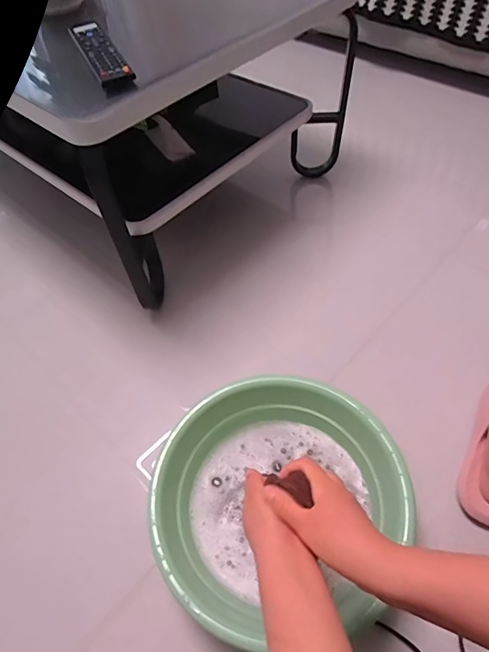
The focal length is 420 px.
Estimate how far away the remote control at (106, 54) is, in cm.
62.0
